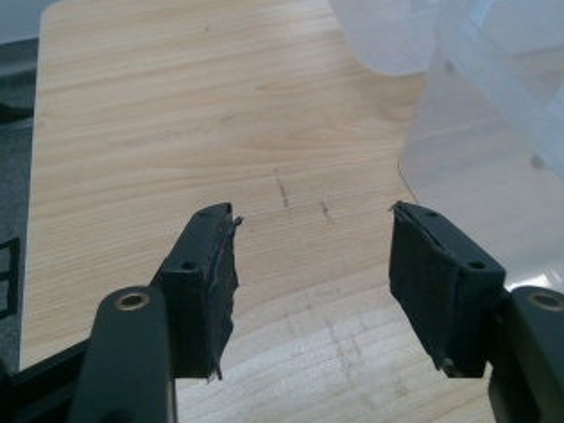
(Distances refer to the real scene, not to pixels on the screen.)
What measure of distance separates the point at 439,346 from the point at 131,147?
0.767ft

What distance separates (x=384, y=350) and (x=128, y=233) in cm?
15.2

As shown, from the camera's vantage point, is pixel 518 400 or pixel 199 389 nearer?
pixel 518 400

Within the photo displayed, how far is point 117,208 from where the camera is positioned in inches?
9.11

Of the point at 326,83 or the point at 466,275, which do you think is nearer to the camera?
the point at 466,275

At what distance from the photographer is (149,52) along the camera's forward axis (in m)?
0.317

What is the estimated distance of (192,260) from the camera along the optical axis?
0.076 meters

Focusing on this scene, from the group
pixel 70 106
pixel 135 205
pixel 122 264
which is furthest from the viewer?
pixel 70 106

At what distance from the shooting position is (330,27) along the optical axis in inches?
13.32

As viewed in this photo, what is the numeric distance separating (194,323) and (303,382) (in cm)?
12.2

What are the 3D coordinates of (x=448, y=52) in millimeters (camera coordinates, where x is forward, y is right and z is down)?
(169, 72, -68)

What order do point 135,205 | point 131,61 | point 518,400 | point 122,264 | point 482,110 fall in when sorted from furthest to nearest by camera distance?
point 131,61, point 135,205, point 122,264, point 482,110, point 518,400

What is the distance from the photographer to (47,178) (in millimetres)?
243

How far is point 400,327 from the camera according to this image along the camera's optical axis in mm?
193

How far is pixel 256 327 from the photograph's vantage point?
0.633 feet

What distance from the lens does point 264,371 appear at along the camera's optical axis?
0.181 meters

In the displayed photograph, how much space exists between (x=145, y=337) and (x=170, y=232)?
169 mm

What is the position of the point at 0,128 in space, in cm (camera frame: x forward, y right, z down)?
(108.5, -80.6, -23.9)

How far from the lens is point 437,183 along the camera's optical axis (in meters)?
0.210

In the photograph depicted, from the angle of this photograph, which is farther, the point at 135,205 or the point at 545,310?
the point at 135,205

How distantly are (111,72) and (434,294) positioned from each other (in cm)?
30.4

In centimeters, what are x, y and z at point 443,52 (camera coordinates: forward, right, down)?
(17.7, 7.3, -7.2)

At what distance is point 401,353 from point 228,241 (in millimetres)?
131
